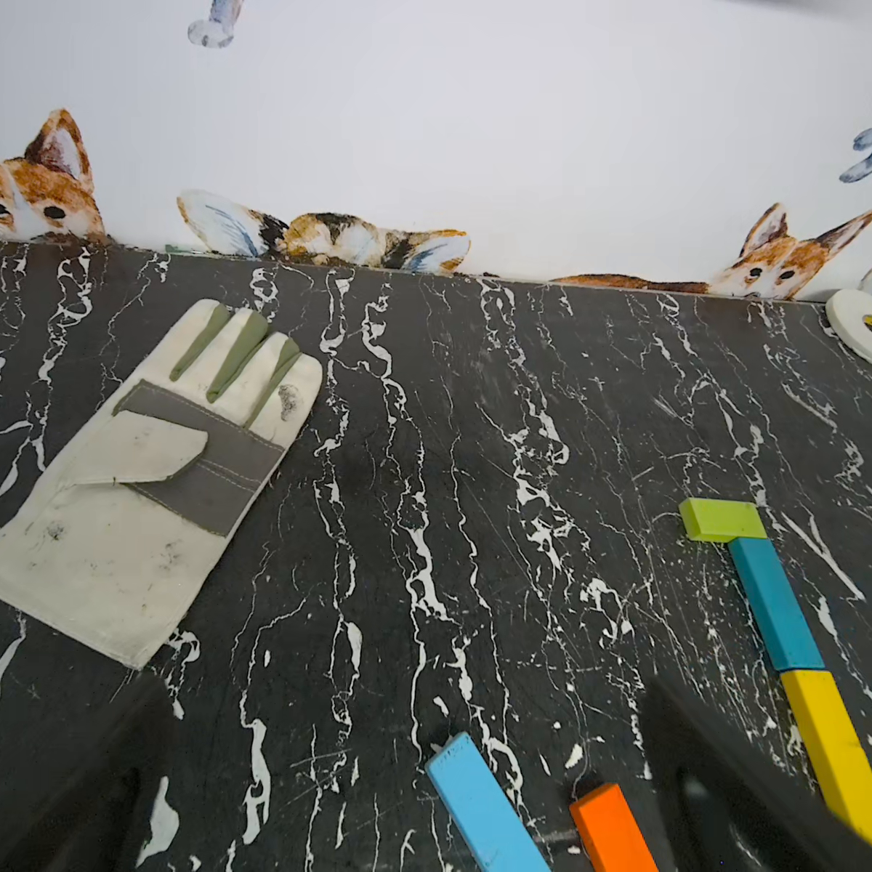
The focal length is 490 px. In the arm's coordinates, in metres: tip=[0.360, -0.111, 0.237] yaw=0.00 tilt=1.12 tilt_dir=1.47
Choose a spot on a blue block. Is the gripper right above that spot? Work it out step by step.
Blue block: at (474, 797)
Spot straight below the gripper: (328, 771)
Gap right in the picture ≈ 0.079 m
Gap up in the picture ≈ -0.011 m
Picture right, in the arm's axes = (cos(yaw), sin(yaw)) = (cos(0.00), sin(0.00)) = (1.000, 0.000)
Picture up, in the arm's axes = (-sin(yaw), cos(yaw)) = (0.000, 1.000)
Move = gap right × picture right + gap up × picture up = 0.079 × (1.000, 0.000) + (-0.011) × (0.000, 1.000) = (0.079, -0.011) m
Target = tip + move = (0.360, -0.111) + (0.079, -0.011) = (0.439, -0.122) m
Length of the move = √(0.079² + (-0.011)²) = 0.080 m
Lined up (within 0.02 m)? 0.080 ≥ 0.02, so no
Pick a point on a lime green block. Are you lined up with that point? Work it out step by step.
Lime green block: at (716, 519)
Spot straight below the gripper: (328, 771)
Gap right in the picture ≈ 0.295 m
Gap up in the picture ≈ 0.159 m
Picture right, in the arm's axes = (cos(yaw), sin(yaw)) = (cos(0.00), sin(0.00)) = (1.000, 0.000)
Picture up, in the arm's axes = (-sin(yaw), cos(yaw)) = (0.000, 1.000)
Move = gap right × picture right + gap up × picture up = 0.295 × (1.000, 0.000) + 0.159 × (0.000, 1.000) = (0.295, 0.159) m
Target = tip + move = (0.360, -0.111) + (0.295, 0.159) = (0.655, 0.048) m
Length of the move = √(0.295² + 0.159²) = 0.335 m
Lined up (within 0.02 m)? 0.335 ≥ 0.02, so no
